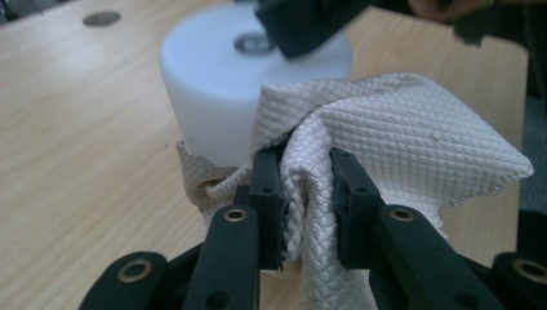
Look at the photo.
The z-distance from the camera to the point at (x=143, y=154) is 23 centimeters.
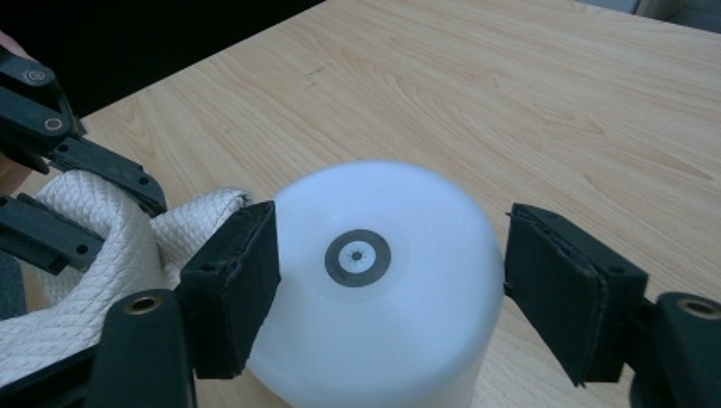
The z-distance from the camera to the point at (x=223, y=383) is 21 centimeters.
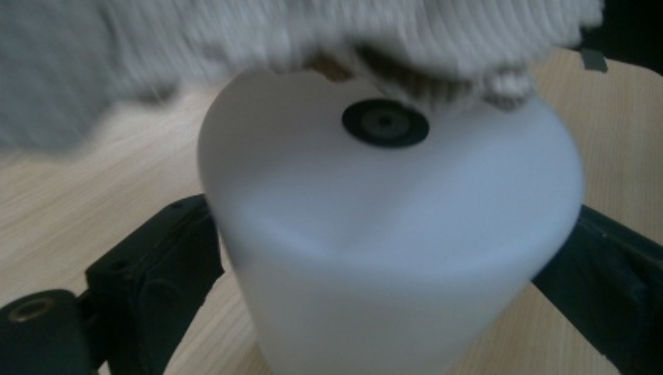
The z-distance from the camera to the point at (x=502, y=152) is 6 centimeters.
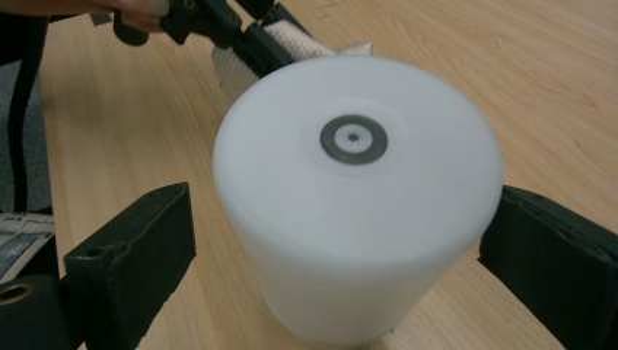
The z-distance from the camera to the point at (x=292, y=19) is 19 centimeters.
